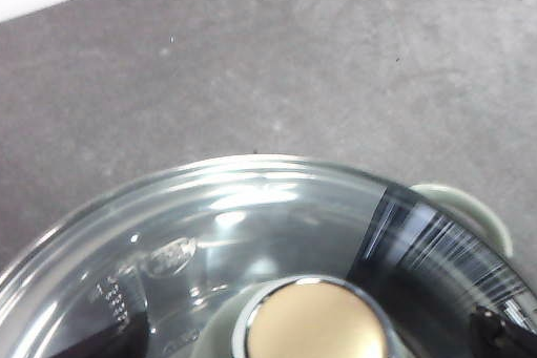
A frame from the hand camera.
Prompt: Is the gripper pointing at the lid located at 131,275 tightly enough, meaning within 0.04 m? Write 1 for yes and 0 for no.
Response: 0

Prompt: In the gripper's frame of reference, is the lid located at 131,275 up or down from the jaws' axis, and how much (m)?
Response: Down by 0.023 m.

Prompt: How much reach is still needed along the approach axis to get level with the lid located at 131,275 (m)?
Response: 0.078 m.

